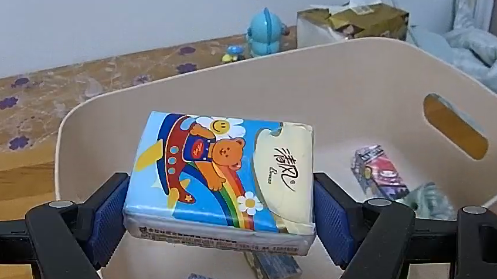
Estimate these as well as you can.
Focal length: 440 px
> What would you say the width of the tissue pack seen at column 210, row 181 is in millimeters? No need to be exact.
59 mm
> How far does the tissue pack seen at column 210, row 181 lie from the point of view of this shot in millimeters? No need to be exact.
137 mm
